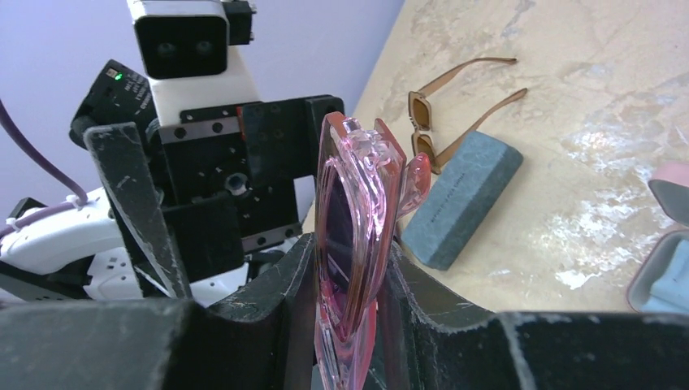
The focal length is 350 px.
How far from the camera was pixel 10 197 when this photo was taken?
602mm

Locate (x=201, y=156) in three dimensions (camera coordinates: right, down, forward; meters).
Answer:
(-0.083, -0.024, 0.195)

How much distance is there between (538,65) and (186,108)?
1.302 ft

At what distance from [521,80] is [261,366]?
0.463m

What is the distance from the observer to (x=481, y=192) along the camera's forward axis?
14.81 inches

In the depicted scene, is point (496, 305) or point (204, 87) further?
point (496, 305)

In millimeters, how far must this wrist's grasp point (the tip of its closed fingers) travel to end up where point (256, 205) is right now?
95

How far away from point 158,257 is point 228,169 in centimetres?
6.7

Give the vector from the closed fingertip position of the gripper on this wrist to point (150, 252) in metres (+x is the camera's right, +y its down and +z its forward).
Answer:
(-0.088, -0.003, 0.010)

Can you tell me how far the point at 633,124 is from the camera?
1.002ft

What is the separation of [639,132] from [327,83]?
0.617 metres

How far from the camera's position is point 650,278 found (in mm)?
249

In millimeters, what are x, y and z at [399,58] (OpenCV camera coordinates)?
(95, -280, 693)

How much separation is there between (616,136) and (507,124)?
122 millimetres

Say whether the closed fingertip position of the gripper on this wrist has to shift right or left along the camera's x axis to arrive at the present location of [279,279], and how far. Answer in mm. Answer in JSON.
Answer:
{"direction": "left", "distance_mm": 17}

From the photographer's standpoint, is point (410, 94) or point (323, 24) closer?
point (410, 94)

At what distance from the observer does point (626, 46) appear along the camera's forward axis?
0.336 m

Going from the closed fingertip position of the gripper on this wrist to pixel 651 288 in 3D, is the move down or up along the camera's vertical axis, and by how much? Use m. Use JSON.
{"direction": "down", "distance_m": 0.037}

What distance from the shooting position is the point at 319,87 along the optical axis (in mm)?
792

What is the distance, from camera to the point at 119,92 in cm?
22.8

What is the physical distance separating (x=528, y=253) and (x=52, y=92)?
76.4 centimetres

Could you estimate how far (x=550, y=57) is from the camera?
40.3 cm

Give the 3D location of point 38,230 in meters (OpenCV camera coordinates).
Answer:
(-0.321, 0.031, 0.357)

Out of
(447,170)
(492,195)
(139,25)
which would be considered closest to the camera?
(139,25)

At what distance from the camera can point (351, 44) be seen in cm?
80.3

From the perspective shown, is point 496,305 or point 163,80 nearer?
point 163,80

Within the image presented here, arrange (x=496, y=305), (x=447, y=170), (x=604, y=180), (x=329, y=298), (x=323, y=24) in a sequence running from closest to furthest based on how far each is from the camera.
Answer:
(x=329, y=298), (x=604, y=180), (x=496, y=305), (x=447, y=170), (x=323, y=24)
